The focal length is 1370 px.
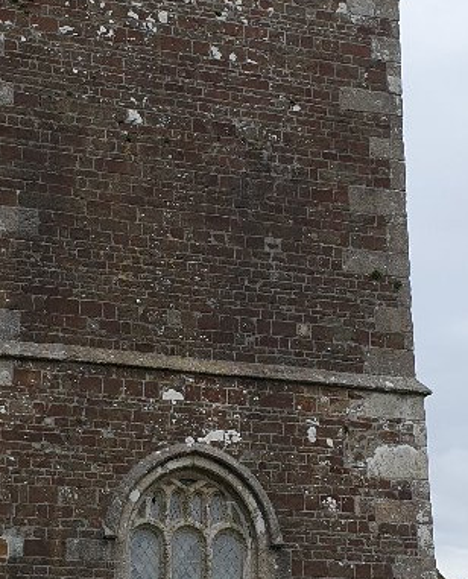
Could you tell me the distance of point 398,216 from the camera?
13.9 meters

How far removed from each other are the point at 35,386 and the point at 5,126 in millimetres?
2491

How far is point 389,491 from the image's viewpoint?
42.5 ft

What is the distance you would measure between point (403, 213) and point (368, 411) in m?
2.16

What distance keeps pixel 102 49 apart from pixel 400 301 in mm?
3830

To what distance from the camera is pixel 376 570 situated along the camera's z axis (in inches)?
498

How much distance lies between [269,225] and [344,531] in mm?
3031

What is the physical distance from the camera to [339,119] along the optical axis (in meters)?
14.1

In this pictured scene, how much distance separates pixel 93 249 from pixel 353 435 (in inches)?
119

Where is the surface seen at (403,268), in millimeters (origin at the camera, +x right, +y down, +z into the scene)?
(1692, -211, 13771)

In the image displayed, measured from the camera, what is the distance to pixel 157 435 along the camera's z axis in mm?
12283

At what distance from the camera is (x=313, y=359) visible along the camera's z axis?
13096mm

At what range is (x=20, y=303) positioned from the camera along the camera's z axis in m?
12.2

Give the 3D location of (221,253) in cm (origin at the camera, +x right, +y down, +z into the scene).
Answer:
(-12, -35, 1312)

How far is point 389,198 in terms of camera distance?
1396 centimetres

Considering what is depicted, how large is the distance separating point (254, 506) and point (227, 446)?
606 mm

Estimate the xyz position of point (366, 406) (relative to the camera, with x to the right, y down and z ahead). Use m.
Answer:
(1.27, 1.12, 13.11)

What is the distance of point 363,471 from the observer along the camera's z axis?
508 inches
